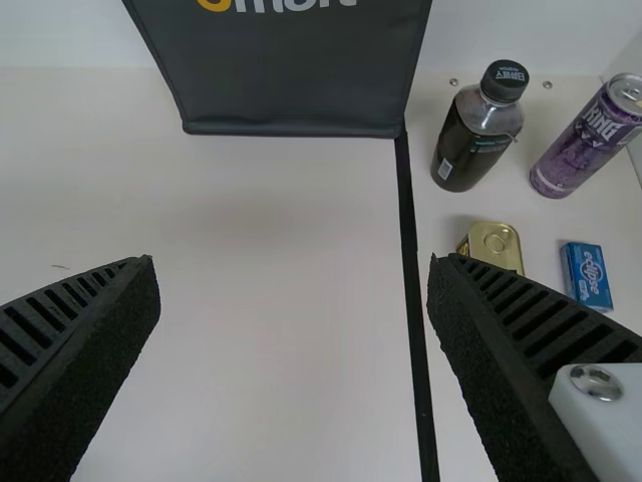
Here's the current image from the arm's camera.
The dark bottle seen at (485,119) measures 7.3 cm across.
